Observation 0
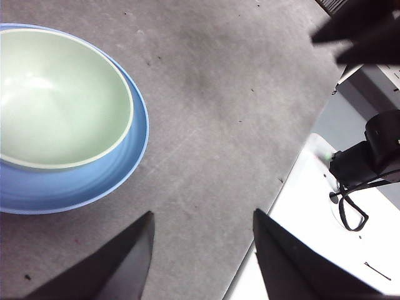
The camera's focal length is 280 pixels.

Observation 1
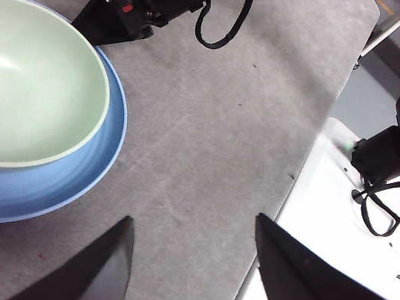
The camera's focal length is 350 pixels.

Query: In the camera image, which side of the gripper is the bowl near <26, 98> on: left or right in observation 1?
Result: left
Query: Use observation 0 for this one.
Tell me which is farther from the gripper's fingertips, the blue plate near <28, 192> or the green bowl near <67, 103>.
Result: the green bowl
